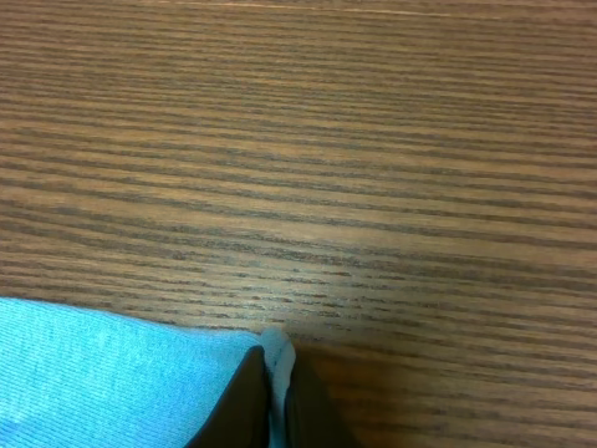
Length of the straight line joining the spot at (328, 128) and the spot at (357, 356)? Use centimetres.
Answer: 6.6
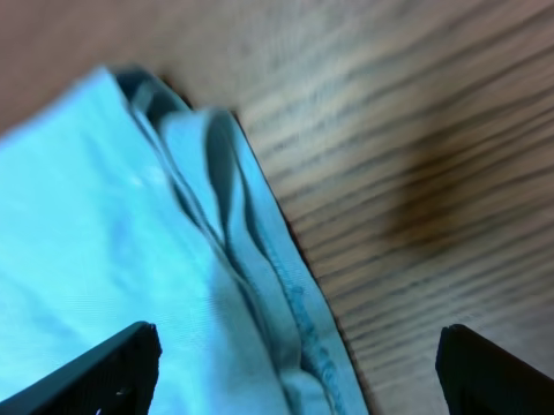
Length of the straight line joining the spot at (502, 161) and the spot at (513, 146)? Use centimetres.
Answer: 0.5
